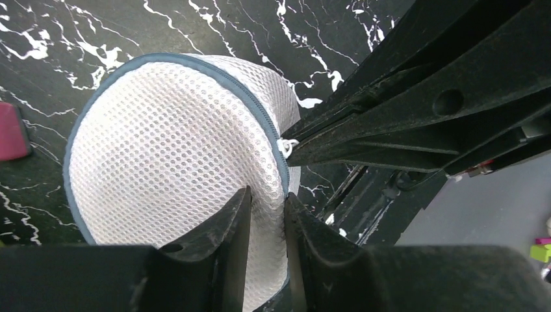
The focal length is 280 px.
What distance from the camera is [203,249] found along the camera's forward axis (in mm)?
71

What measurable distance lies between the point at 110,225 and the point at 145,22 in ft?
0.602

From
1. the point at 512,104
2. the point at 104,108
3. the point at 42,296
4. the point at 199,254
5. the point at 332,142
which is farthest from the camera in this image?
the point at 104,108

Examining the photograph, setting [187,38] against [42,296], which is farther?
[187,38]

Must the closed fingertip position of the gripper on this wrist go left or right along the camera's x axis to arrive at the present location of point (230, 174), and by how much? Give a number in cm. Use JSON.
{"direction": "left", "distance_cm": 1.8}

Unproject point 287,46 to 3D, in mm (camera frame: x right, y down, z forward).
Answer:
(18, -123, 306)

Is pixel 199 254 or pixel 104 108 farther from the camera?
pixel 104 108

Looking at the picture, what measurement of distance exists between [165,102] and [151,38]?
0.150m

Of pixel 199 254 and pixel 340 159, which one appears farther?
pixel 340 159

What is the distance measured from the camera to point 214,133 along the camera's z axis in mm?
139

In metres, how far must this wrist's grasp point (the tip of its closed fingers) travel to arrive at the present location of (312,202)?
0.204

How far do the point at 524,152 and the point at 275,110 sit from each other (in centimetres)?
11.2

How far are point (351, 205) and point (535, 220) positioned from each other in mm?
457

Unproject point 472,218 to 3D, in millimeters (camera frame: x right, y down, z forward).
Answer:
(340, 101, 468)

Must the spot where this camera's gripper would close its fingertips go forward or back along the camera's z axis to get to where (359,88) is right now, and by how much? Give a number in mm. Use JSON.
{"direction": "back", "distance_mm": 33}

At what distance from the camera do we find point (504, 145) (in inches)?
4.24

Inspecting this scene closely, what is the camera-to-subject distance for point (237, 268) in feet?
0.298

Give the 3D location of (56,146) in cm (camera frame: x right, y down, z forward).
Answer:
(-18.5, -1.0, 23.9)

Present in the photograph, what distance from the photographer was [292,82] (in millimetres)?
314

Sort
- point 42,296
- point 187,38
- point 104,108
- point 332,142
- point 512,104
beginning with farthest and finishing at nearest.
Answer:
point 187,38 > point 104,108 > point 332,142 > point 512,104 > point 42,296

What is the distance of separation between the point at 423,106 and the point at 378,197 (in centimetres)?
30.8

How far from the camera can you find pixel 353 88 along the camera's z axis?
0.390ft

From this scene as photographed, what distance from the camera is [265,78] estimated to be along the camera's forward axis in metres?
0.162

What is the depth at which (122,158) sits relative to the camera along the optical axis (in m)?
0.158

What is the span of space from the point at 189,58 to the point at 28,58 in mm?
181

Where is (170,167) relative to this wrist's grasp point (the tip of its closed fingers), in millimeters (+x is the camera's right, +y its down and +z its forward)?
(-52, -14, 2)

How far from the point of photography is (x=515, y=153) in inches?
4.64
